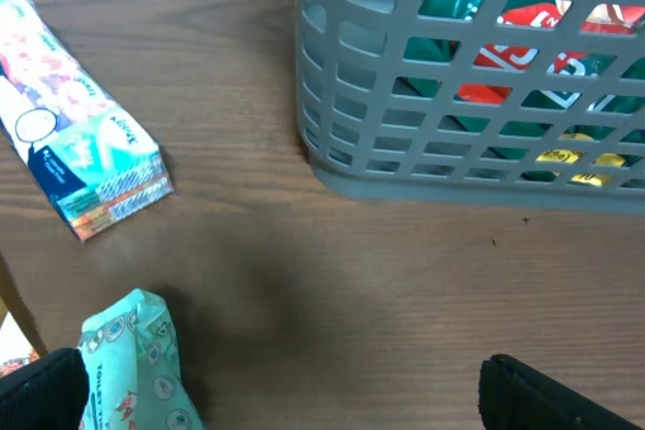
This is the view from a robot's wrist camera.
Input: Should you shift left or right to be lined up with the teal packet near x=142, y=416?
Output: Left.
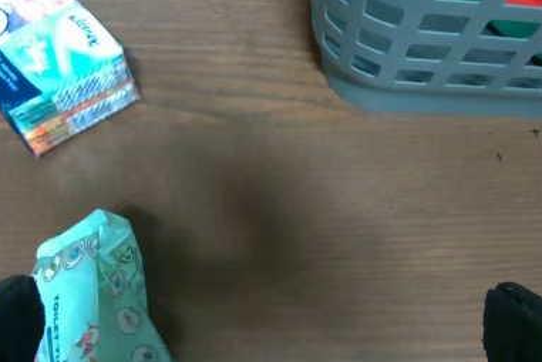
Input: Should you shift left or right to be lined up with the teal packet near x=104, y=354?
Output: Left.
